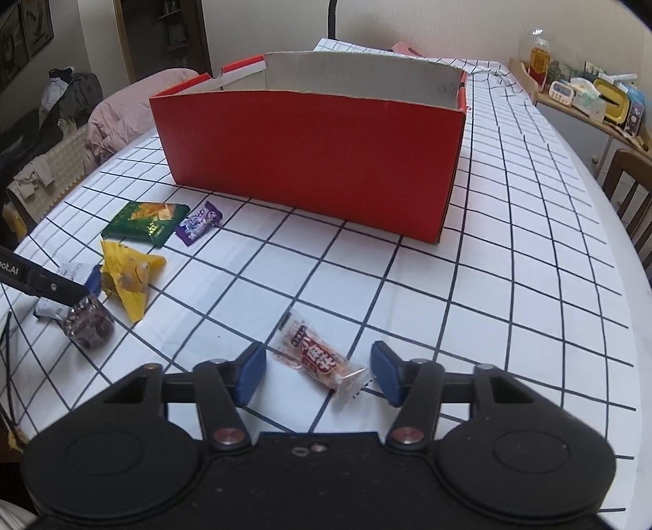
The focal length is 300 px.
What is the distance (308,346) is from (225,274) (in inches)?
3.62

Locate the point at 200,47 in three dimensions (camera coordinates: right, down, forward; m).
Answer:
(-1.084, -2.079, 2.000)

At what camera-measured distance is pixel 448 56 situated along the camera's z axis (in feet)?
2.661

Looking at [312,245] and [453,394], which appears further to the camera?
[312,245]

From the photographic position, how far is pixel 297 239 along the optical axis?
9.19 inches

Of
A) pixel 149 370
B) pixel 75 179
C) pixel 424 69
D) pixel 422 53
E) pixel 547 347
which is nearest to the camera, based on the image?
pixel 149 370

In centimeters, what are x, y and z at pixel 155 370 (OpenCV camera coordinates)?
(-5.1, 2.9, 8.2)

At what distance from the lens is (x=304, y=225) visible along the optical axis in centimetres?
24.4

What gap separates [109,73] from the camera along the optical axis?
52.61 inches

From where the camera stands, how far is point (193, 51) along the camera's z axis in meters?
2.045

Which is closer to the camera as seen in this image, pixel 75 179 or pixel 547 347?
pixel 547 347

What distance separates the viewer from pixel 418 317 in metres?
0.182

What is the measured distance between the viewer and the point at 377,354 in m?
0.125

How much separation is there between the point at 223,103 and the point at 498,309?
0.249 metres

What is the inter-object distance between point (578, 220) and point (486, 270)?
0.591ft

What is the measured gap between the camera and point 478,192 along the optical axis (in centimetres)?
27.3

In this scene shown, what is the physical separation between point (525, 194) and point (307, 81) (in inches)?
12.31

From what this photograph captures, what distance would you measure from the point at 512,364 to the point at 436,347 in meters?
0.052

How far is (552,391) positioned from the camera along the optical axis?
13.8 cm

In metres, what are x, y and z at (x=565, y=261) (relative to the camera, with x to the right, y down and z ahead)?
(0.220, -0.014, 0.206)

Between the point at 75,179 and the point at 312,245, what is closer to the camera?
the point at 312,245

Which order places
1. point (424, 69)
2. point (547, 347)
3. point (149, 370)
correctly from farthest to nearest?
1. point (424, 69)
2. point (547, 347)
3. point (149, 370)

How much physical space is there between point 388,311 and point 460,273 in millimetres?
65
